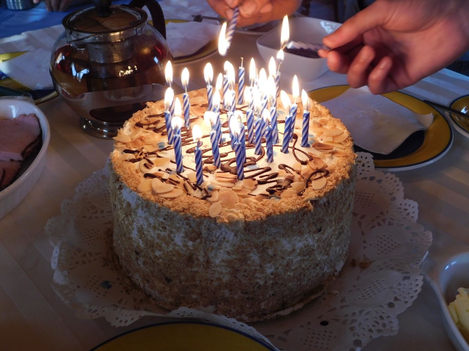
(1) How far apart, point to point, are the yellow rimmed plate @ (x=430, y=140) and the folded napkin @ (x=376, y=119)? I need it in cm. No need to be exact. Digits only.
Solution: 7
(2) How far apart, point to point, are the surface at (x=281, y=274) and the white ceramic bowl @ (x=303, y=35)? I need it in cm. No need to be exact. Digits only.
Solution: 50
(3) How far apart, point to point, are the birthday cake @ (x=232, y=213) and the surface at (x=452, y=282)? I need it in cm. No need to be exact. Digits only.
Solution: 23
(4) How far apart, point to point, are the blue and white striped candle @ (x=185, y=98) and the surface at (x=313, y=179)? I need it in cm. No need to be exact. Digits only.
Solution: 17
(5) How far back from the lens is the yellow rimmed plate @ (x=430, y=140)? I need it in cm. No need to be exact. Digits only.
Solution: 71
